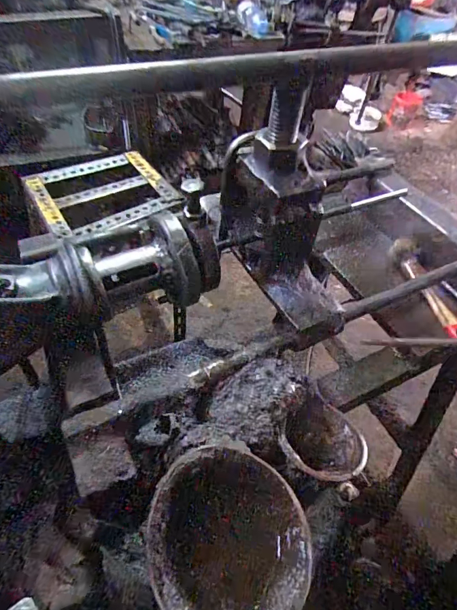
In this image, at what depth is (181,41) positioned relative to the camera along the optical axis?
1140 millimetres

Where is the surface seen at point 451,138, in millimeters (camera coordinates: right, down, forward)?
(1278, -951, 2187)

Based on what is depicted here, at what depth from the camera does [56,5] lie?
1.153m

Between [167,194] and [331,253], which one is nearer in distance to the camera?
[331,253]

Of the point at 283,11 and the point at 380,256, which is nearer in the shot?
the point at 380,256

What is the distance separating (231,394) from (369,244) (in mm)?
330

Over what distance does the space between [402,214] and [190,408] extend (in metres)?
0.409

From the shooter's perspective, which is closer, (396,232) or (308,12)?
(396,232)

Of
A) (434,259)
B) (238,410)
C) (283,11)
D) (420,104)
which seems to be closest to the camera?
(238,410)

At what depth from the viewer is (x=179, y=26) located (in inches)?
44.46

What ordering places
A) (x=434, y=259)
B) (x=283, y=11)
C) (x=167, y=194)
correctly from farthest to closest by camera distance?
1. (x=283, y=11)
2. (x=167, y=194)
3. (x=434, y=259)

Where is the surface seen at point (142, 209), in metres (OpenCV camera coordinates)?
(-0.159, -0.177, 0.705)

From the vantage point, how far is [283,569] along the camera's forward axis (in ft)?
0.947

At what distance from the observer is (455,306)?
489 mm

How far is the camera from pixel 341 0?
1.254 m

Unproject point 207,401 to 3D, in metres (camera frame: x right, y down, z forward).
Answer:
(-0.018, 0.082, 0.325)

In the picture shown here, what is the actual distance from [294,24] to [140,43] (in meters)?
0.507

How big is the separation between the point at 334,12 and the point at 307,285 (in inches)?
52.14

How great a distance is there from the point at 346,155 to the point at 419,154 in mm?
561

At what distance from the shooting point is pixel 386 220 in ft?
1.773

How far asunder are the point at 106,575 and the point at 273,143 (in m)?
0.376

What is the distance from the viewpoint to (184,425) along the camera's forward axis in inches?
12.31

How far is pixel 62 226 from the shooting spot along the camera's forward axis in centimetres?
66.8
